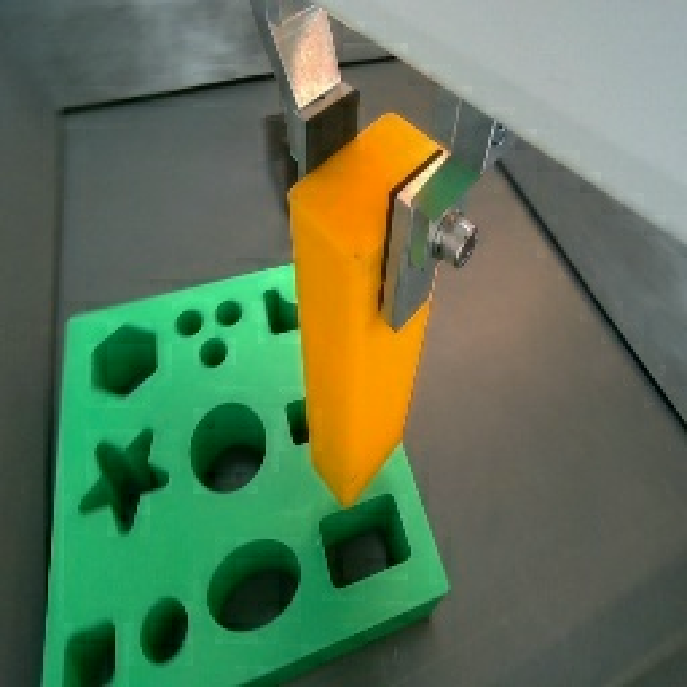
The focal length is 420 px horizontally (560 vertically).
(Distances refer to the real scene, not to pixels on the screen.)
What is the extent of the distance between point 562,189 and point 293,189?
0.466m

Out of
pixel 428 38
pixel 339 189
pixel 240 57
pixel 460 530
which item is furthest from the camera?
pixel 240 57

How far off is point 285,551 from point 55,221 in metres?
0.394

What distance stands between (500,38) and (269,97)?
58.7cm

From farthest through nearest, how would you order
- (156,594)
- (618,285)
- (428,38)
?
(618,285), (156,594), (428,38)

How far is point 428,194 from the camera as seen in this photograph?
11.4cm

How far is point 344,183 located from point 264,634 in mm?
202

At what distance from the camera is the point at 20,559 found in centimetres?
28.7

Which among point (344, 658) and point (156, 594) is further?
point (344, 658)

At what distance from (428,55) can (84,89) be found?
2.091 ft

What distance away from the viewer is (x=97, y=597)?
245 mm

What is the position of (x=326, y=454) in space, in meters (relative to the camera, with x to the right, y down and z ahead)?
(-0.005, 0.042, 0.217)

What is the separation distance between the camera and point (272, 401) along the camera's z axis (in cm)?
31.3

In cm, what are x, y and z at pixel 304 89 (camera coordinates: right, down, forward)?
(-0.9, -5.8, 12.6)

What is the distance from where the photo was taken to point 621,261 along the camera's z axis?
43.4cm

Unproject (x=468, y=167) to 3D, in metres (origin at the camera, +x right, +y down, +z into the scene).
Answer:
(0.037, -0.037, 0.115)

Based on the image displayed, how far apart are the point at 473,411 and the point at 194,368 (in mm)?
240

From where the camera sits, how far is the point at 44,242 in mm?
435

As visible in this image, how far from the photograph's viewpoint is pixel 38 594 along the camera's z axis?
0.946ft

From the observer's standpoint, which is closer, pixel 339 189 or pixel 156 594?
pixel 339 189

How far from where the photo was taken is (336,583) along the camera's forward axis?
0.302 meters

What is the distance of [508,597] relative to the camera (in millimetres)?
305

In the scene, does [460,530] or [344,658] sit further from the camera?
[460,530]
